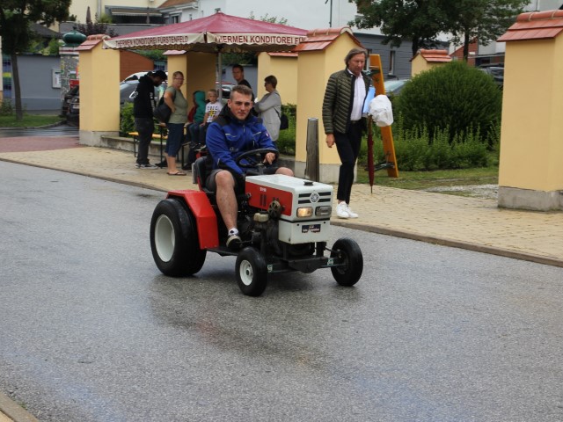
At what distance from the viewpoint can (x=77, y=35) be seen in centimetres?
3486

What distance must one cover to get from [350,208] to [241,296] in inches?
217

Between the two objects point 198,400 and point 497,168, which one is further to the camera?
point 497,168

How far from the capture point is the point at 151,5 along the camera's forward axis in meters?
74.7

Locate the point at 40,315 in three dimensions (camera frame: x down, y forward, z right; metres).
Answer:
(0.75, 6.99, -1.74)

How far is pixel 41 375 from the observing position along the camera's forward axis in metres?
5.57

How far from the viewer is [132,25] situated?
63658mm

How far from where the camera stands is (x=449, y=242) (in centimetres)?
1032

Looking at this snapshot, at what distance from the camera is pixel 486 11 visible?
48.6 m

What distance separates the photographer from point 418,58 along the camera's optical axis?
24416mm

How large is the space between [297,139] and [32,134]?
14.8 metres

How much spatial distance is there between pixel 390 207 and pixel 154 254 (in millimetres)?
5248

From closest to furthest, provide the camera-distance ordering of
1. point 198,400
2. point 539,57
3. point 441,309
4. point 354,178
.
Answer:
1. point 198,400
2. point 441,309
3. point 539,57
4. point 354,178

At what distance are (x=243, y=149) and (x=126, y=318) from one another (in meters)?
2.17

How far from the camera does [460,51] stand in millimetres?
63925

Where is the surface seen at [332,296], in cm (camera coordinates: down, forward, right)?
(69, 773, 41)

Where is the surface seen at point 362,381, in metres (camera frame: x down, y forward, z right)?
(0.97, 5.52, 0.47)

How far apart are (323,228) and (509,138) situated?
19.0ft

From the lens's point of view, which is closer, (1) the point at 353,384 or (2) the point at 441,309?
(1) the point at 353,384

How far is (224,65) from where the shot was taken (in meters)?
50.8

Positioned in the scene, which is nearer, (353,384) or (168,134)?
(353,384)

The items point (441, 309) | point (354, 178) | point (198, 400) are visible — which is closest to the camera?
point (198, 400)

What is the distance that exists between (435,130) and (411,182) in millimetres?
3320
